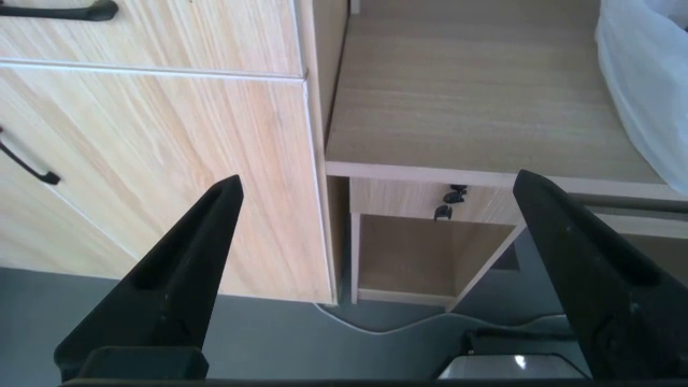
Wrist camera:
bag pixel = (650, 86)
